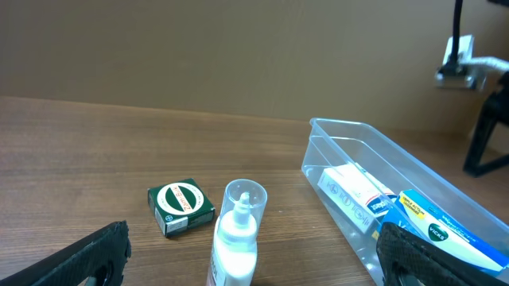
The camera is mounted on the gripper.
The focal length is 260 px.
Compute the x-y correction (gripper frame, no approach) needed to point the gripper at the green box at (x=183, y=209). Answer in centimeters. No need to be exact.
8 cm to the left, 13 cm down
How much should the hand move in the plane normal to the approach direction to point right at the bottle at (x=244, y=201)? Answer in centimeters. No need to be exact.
1 cm to the left, 4 cm down
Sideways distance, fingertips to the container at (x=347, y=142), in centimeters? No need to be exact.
17 cm to the right
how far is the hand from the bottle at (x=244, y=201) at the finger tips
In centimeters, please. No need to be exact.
8 cm
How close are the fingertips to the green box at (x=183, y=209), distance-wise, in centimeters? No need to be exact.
23 cm
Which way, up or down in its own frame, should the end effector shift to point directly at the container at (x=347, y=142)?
down
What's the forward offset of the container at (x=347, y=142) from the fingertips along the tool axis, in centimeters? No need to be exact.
37 cm
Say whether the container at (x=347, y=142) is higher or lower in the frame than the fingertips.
higher
